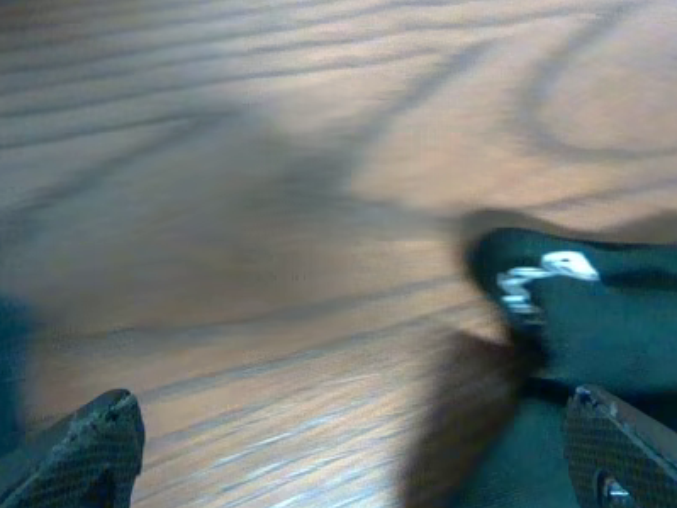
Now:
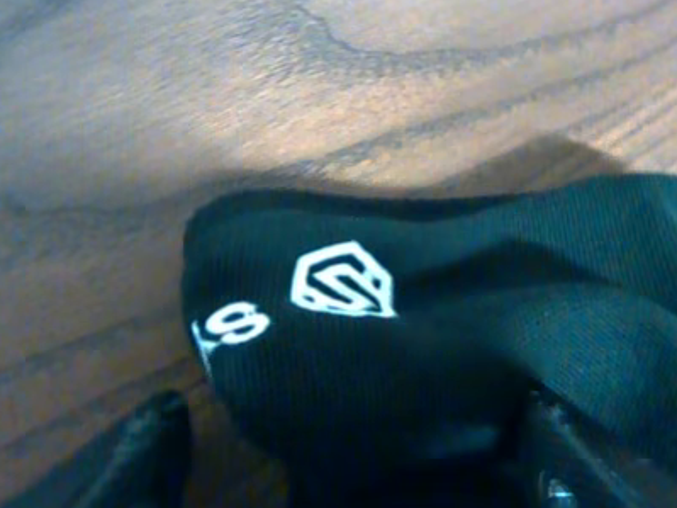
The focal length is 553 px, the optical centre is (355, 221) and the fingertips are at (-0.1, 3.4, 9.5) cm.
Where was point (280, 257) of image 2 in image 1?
[535, 257]
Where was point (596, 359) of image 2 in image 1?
out of view
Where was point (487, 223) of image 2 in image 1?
[641, 256]
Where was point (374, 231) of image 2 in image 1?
[578, 252]
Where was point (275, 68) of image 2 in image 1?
[517, 151]
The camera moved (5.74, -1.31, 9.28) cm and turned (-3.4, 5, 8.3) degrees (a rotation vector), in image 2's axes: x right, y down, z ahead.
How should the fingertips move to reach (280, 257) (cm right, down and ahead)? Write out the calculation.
Match in image 1: (535, 257)
Lens distortion: small
Corrected for the turn = (535, 257) rotated by (3.4, -5, -8.3) degrees = (484, 202)
Disparity in x = 484 - 280 = 204 px
Pixels from centre = 484 - 355 = 129 px
Depth = (focal length × move right - pixels from centre × move ahead) / disparity = (553 × 5.74 - 129 × 9.28) / 204 = (3174.22 - 1197.12) / 204 = 1977.1 / 204 = 9.7 cm
Right of the camera = (x - centre x) × depth / focal length = (280 - 355) × 9.7 / 553 = -1.3 cm
Down from the camera = (y - centre y) × depth / focal length = (257 - 221) × 9.7 / 553 = 0.6 cm
From the fingertips = (right, down, depth) - fingertips = (-1.3, 0.6, 9.7) - (-0.1, 3.4, 9.5) = (-1.2, -2.8, 0.2) cm
Between the fingers? no
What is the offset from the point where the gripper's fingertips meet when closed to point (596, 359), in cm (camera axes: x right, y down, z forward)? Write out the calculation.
Match in image 1: out of view, so can't triangulate
Depth by eye ≈ 8.9 cm
Right of the camera = (x - centre x) × depth / focal length = (596 - 355) × 8.9 / 553 = 3.9 cm
Down from the camera = (y - centre y) × depth / focal length = (359 - 221) × 8.9 / 553 = 2.2 cm
From the fingertips = (right, down, depth) - fingertips = (3.9, 2.2, 8.9) - (-0.1, 3.4, 9.5) = (4.0, -1.2, -0.6) cm
Between the fingers? maybe
